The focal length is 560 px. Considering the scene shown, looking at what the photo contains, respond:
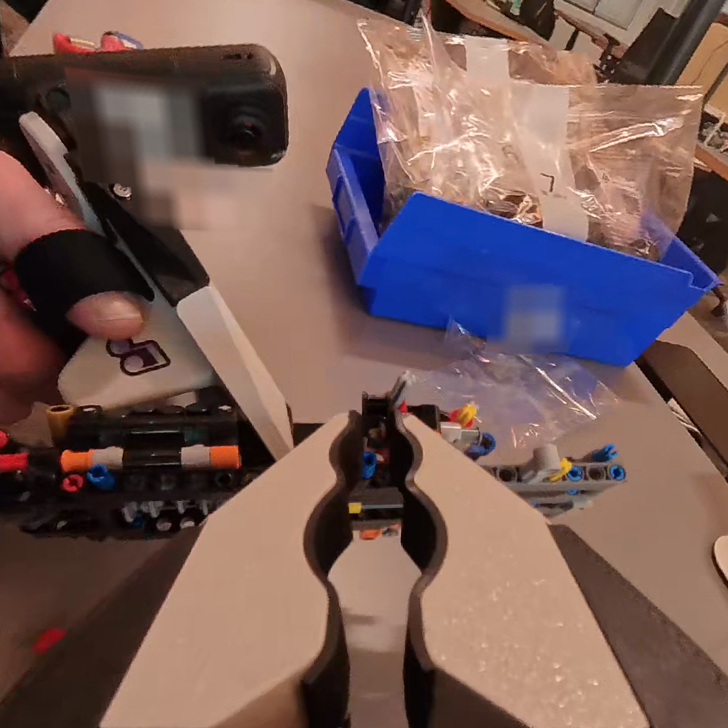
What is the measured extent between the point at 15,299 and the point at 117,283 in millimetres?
41

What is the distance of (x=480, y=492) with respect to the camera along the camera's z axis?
0.325 feet

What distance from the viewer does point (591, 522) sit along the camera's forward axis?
0.342m

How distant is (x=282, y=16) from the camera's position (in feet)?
3.997

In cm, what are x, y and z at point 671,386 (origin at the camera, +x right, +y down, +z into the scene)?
(29.8, 2.8, 53.2)

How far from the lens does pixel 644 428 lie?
17.94 inches

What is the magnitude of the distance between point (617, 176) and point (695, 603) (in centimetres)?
33.8

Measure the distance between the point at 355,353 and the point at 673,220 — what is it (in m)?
0.295

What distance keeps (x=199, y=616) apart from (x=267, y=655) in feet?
0.040

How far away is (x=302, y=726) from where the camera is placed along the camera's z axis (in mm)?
63

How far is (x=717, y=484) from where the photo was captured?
42.3 centimetres

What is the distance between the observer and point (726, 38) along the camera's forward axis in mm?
2116

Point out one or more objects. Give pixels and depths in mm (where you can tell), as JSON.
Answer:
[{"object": "model", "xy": [139, 469], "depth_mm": 160}, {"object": "blue bin", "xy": [504, 268]}]

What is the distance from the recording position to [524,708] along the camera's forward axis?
5.8 cm

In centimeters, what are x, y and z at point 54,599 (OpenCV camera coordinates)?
(-12.1, 9.4, 20.8)
